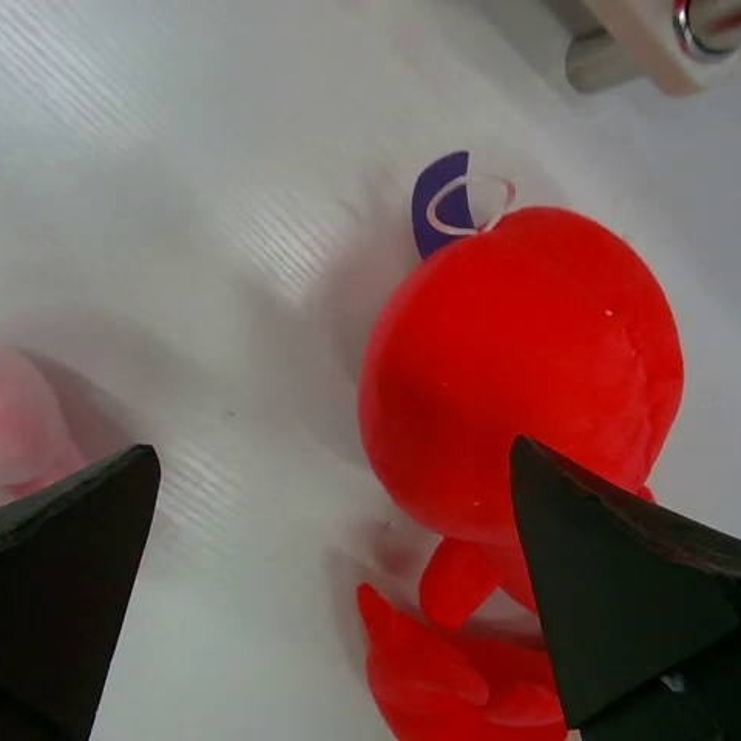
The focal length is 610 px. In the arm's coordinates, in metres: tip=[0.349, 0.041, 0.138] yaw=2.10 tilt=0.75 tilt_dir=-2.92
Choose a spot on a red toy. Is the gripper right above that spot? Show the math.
Red toy: at (533, 328)
Where the gripper would land: (270, 380)
Offset right in the picture ≈ 0.064 m
Offset up in the picture ≈ 0.028 m
Picture right, in the arm's axes = (cos(yaw), sin(yaw)) = (cos(2.10), sin(2.10)) = (-0.505, 0.863)
Picture up, in the arm's axes = (-sin(yaw), cos(yaw)) = (-0.863, -0.505)
Move = offset right * picture right + offset up * picture up = 0.064 * (-0.505, 0.863) + 0.028 * (-0.863, -0.505) = (-0.056, 0.041) m
Target = tip + move = (0.349, 0.041) + (-0.056, 0.041) = (0.293, 0.082) m
Length of the move = sqrt((-0.056)^2 + 0.041^2) = 0.069 m
Lined up (within 0.02 m)? 0.069 >= 0.02, so no
